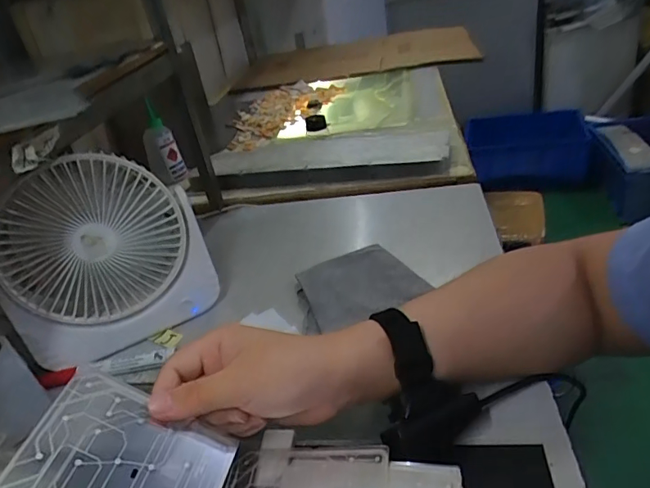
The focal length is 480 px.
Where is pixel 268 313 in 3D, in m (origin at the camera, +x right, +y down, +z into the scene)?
(-0.060, 0.074, 0.515)

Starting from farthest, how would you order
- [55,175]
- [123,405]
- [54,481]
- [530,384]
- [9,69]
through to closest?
[9,69]
[55,175]
[530,384]
[123,405]
[54,481]

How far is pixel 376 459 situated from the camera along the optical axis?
0.325m

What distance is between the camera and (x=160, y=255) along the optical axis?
0.485m

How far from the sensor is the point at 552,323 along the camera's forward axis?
1.230ft

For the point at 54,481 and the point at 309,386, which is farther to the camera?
the point at 309,386

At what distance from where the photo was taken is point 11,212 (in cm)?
41.5

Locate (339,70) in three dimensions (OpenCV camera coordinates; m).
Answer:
(0.053, -0.641, 1.782)

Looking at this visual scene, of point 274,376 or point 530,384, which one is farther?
point 530,384

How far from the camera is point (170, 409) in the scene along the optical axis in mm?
299

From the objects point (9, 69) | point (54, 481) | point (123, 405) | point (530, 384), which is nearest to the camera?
point (54, 481)

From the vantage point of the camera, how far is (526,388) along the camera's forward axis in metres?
0.379

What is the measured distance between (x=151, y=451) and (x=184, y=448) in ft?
0.065

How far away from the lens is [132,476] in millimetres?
280

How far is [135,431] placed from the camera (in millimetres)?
295

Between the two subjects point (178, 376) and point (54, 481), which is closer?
point (54, 481)

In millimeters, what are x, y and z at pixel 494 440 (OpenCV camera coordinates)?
(122, 142, 349)

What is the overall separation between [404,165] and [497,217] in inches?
29.60

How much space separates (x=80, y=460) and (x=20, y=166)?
0.215 meters

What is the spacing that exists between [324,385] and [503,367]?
5.73 inches

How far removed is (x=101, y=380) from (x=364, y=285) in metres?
0.288

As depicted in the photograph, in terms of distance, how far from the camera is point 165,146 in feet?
2.853

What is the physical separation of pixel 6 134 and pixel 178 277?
0.215m
